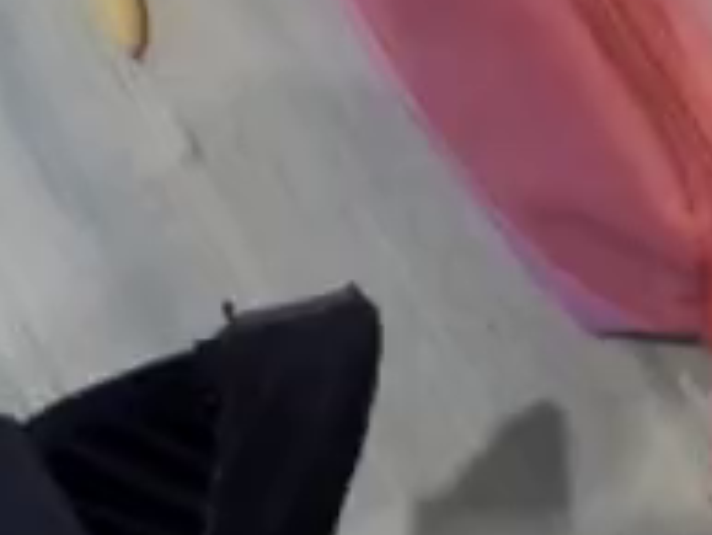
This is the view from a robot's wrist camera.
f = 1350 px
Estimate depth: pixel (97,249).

Maybe 395 mm.

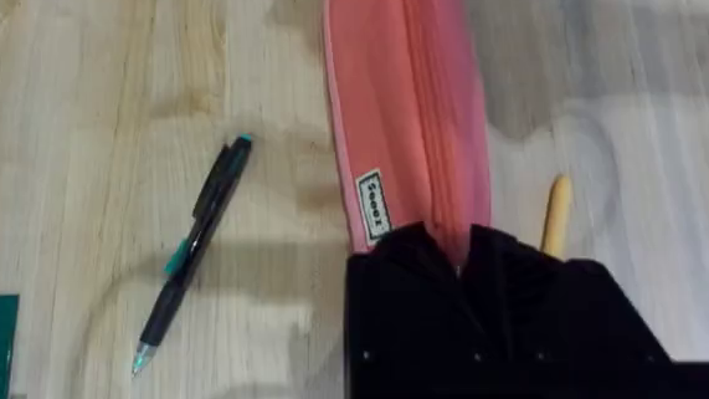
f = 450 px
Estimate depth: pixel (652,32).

Maybe 325 mm.

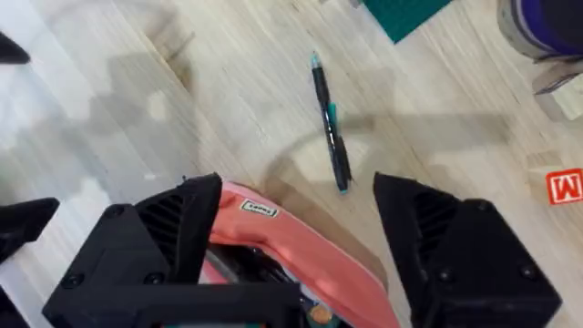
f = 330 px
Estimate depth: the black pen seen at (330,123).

Maybe 341 mm.

